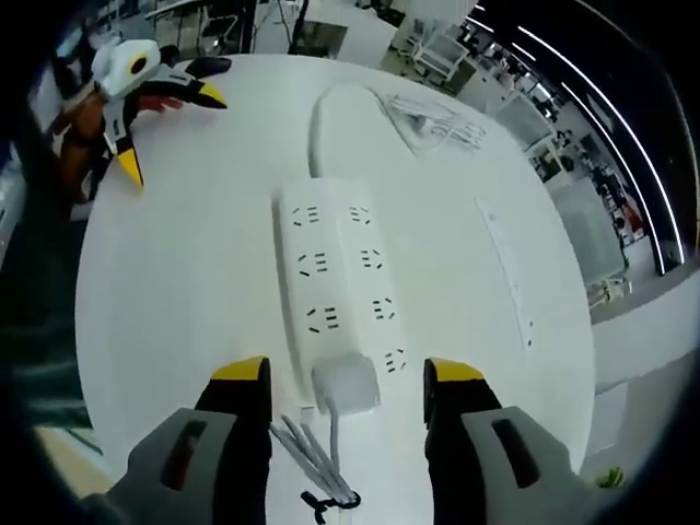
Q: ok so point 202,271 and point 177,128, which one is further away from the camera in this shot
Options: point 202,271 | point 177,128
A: point 177,128
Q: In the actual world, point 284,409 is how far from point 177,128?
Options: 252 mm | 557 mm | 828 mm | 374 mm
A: 374 mm
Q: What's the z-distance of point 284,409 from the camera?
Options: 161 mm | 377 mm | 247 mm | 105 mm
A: 161 mm
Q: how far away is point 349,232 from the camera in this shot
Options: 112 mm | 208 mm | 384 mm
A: 208 mm
